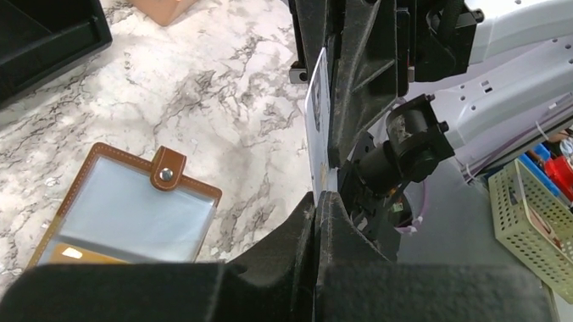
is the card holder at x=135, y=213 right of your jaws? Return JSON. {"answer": false}
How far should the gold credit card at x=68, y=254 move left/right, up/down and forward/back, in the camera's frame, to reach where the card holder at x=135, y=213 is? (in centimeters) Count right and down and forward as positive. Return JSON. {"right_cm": 2.8, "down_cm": -2.3, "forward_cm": 3.2}
